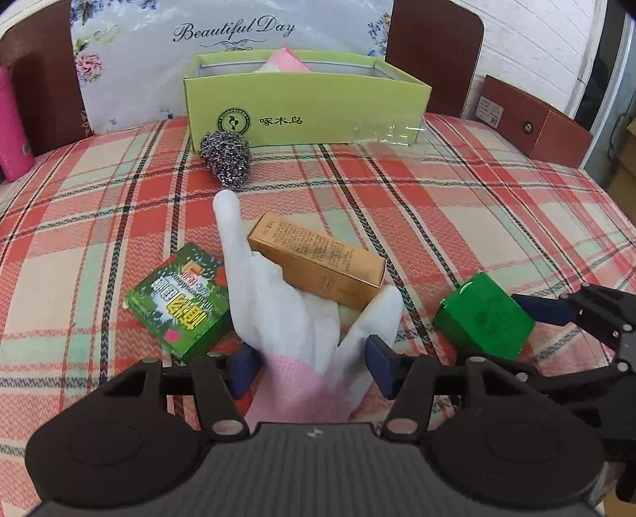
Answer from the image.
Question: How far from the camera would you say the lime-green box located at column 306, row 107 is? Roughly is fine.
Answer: Roughly 0.28m from the viewpoint.

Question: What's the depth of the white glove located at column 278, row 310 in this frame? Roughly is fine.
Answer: Around 0.13m.

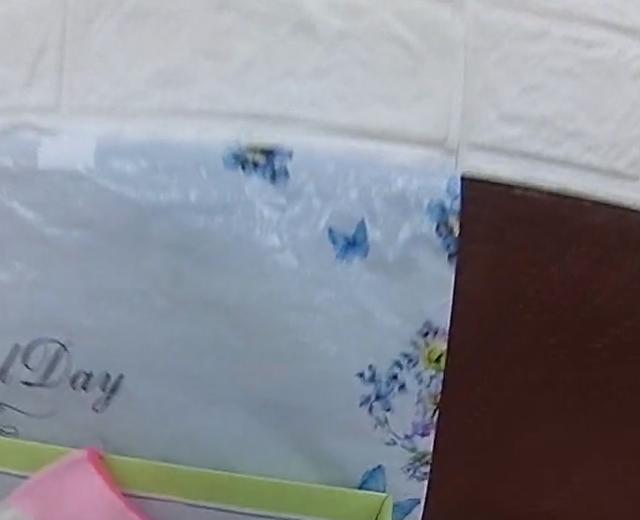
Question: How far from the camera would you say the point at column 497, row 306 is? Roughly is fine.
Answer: Roughly 0.32m from the viewpoint.

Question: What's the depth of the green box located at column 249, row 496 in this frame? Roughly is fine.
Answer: Around 0.32m.

